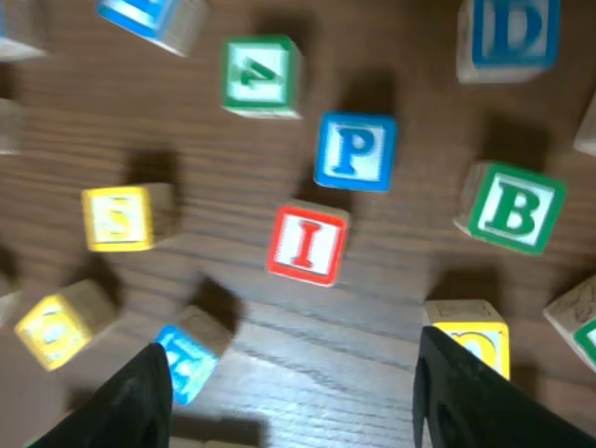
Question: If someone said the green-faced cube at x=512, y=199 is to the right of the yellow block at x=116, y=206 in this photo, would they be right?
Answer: yes

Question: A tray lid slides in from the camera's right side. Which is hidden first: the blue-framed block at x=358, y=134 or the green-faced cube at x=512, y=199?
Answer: the green-faced cube

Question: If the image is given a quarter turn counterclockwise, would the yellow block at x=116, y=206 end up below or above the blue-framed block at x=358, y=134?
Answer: below

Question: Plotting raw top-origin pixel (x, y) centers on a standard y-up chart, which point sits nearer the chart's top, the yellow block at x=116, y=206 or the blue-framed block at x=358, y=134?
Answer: the yellow block

